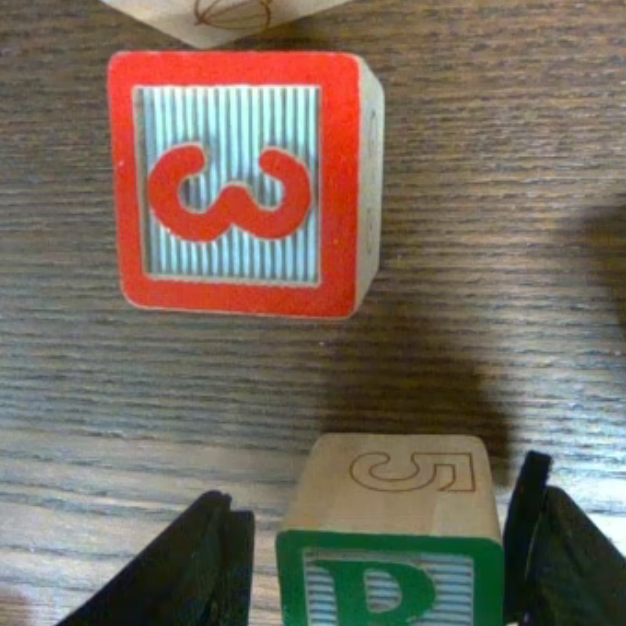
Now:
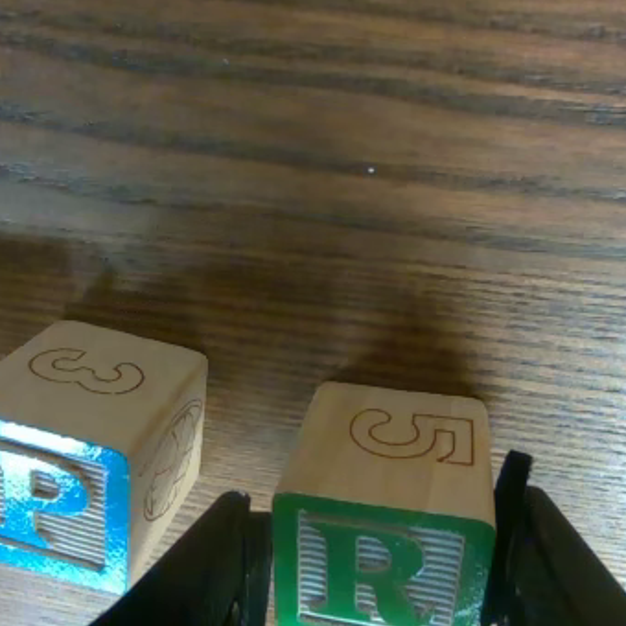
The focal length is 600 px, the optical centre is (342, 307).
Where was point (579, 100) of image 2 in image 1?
[152, 505]
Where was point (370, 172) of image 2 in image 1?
[33, 549]
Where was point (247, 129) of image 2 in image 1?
out of view
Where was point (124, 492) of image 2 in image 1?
out of view
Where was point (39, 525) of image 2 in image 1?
out of view
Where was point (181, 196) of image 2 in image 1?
out of view
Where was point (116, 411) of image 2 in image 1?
out of view
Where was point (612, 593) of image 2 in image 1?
on the gripper
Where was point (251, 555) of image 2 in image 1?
on the gripper
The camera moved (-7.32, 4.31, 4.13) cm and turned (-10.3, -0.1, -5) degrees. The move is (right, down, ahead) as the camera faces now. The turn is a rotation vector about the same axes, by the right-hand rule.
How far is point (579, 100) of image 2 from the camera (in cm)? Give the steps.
Same point in image 1: (152, 505)
Lens distortion: small
With the camera's turn undone = (152, 505) rotated by (10.3, 0.1, 5) degrees = (149, 375)
Parallax in x = 149 - 579 = -430 px
Pixels from centre = 149 - 342 = -193 px
Depth = (focal length * move right - pixels from centre * move ahead) / parallax = (600 * (-7.32) - (-193) * 4.13) / (-430) = (-4392 - (-797.09)) / (-430) = -3594.91 / (-430) = 8.4 cm
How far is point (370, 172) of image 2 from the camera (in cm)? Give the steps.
Same point in image 1: (33, 549)
Lens distortion: small
With the camera's turn undone = (33, 549) rotated by (10.3, 0.1, 5) degrees = (35, 405)
Parallax in x = 35 - 370 = -335 px
Pixels from centre = 35 - 342 = -307 px
Depth = (focal length * move right - pixels from centre * move ahead) / parallax = (600 * (-7.32) - (-307) * 4.13) / (-335) = (-4392 - (-1267.91)) / (-335) = -3124.09 / (-335) = 9.3 cm
